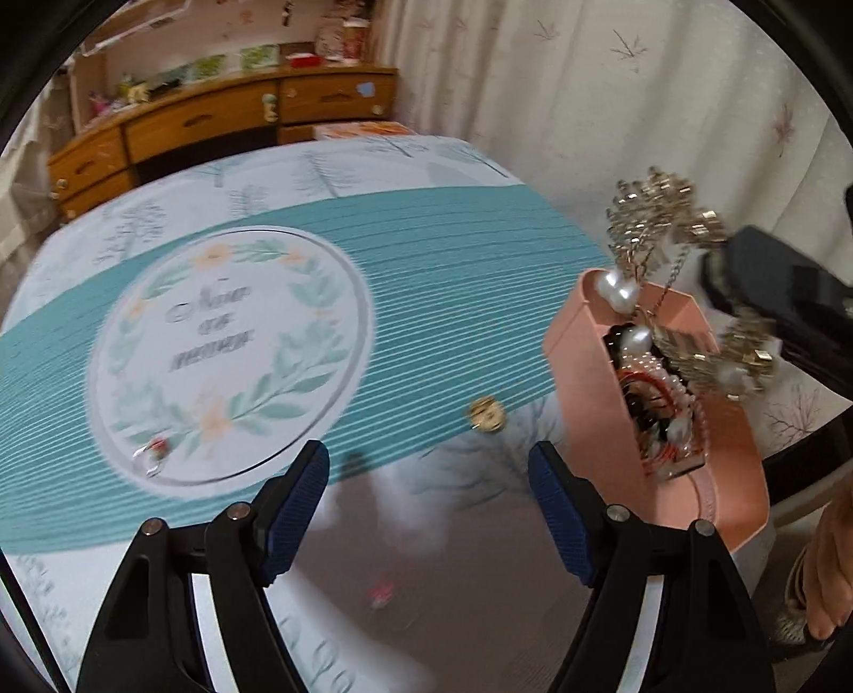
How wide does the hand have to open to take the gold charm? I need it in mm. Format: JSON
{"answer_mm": 20}
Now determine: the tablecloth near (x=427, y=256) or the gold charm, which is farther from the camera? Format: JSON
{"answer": "tablecloth"}
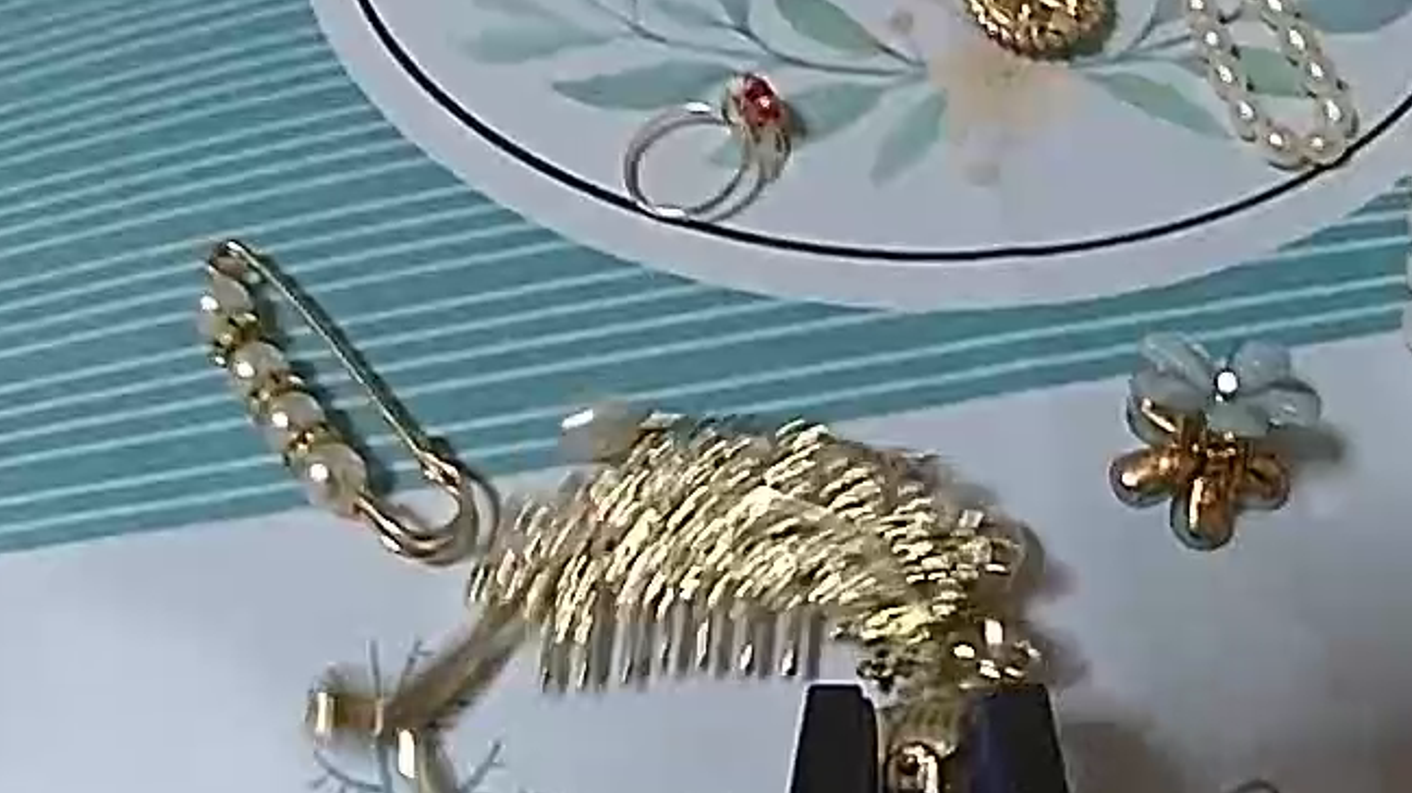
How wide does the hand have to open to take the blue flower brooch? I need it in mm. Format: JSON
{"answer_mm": 23}
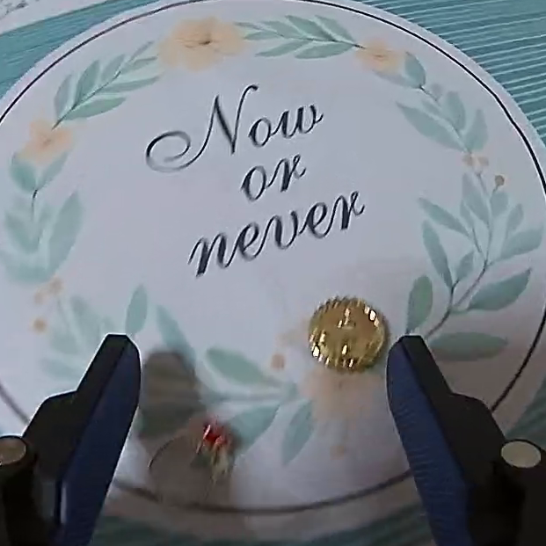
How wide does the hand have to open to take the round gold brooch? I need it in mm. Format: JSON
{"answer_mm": 21}
